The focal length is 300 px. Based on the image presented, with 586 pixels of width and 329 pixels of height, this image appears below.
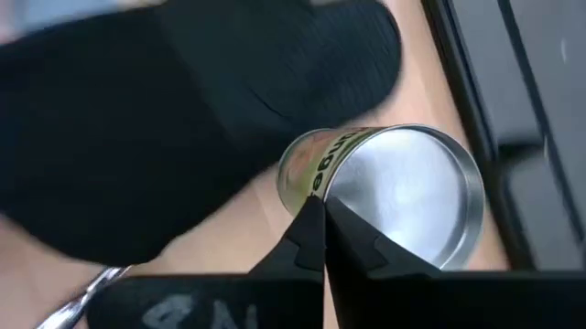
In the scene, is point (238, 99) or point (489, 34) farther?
point (489, 34)

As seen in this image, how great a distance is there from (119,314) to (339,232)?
0.05 meters

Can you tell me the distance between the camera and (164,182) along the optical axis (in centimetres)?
19.8

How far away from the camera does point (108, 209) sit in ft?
0.62

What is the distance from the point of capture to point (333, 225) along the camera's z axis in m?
0.08

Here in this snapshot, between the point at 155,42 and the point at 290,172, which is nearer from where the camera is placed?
the point at 290,172

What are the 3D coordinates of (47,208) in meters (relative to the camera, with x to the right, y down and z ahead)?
(-0.143, 0.026, 0.172)

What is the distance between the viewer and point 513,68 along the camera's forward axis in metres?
0.36

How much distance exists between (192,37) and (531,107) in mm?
405

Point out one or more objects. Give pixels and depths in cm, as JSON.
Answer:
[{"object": "upright silver-topped can", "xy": [402, 197], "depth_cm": 13.4}]

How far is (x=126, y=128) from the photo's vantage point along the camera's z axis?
0.593 ft

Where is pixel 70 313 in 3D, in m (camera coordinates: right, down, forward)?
(-0.172, 0.117, 0.228)

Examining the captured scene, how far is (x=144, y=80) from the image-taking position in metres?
0.18

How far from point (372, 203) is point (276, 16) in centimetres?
16.2

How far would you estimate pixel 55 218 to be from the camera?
17.8 cm

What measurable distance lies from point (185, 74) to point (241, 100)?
43 millimetres

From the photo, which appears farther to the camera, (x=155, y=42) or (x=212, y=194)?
(x=212, y=194)

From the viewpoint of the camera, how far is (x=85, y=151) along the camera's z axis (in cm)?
17.1
